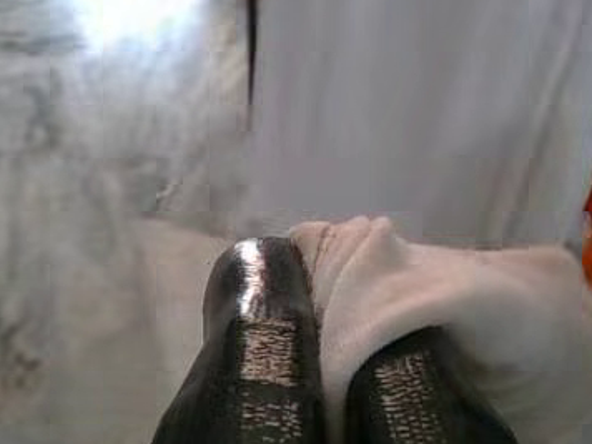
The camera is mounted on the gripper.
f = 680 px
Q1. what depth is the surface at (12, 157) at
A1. About 109.3 centimetres

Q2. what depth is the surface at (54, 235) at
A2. About 98.8 centimetres

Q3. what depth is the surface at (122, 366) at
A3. About 85.7 centimetres

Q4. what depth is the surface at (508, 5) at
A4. About 47.3 centimetres

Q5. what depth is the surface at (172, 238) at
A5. About 99.5 centimetres

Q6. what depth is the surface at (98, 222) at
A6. About 101.0 centimetres

